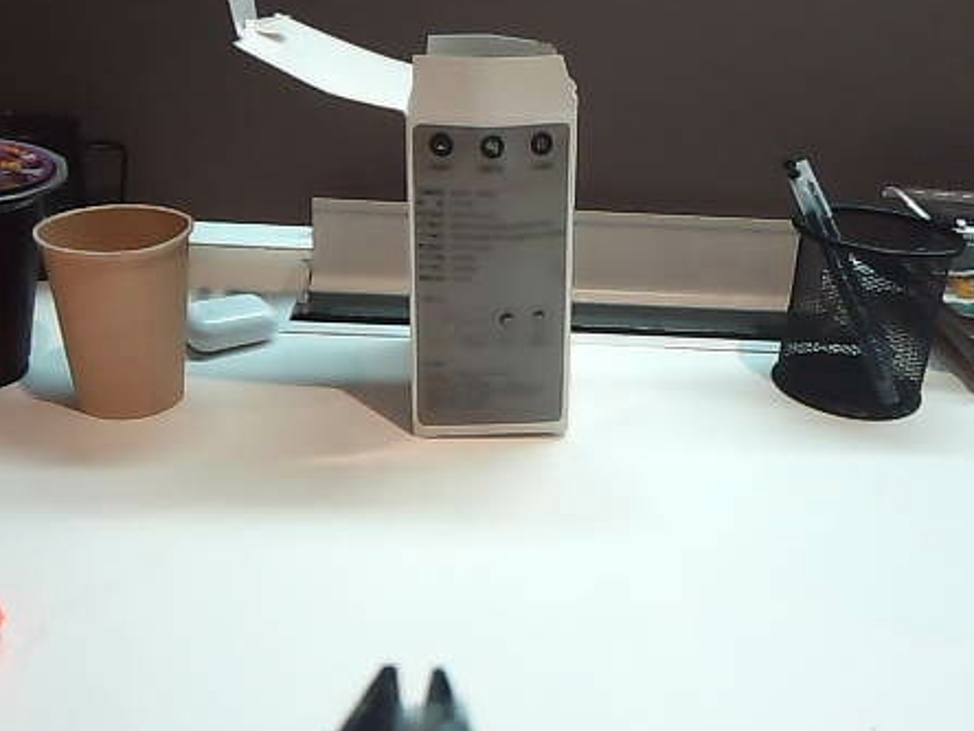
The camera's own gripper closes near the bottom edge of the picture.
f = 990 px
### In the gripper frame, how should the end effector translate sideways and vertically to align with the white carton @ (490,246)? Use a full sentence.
In the gripper's own frame, pointing the fingers straight at the white carton @ (490,246) calls for a shift of 0.3 centimeters left and 12.3 centimeters down.

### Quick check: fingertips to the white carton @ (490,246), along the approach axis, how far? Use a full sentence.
In the gripper's forward direction, the gap from the tips to the white carton @ (490,246) measures 35.8 centimeters.

